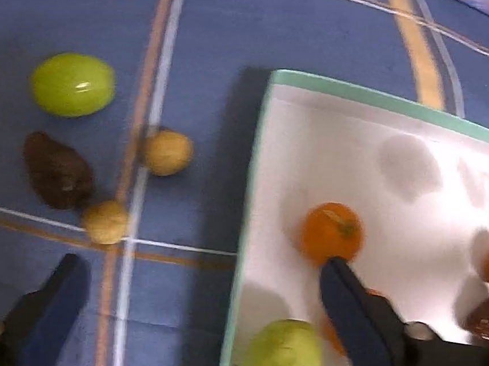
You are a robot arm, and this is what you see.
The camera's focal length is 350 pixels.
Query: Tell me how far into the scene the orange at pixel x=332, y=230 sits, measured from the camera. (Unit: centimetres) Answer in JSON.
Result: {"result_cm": 16.3}
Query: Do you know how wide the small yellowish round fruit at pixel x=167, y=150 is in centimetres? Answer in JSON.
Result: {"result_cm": 2.7}
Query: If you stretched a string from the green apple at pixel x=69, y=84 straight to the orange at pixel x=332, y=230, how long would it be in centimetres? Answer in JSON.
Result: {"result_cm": 16.2}
